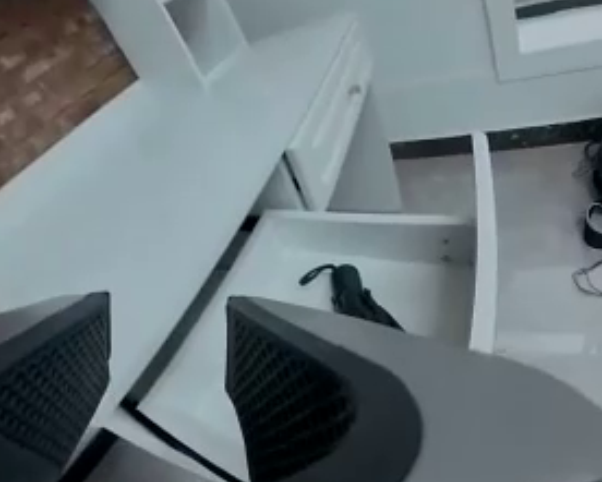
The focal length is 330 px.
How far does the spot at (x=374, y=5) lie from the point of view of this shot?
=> Roughly 96.0 cm.
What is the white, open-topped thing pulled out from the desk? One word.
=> Drawer
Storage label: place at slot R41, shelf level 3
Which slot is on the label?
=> The label gives slot R41.
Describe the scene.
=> A gripper with dark, textured pads is above a white desk, with an open drawer holding a folded black umbrella. A pale wall is behind the desk, and some dark items lie at the right edge. A patch of brown flooring shows at the top left.
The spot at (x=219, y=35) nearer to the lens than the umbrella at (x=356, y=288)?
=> No.
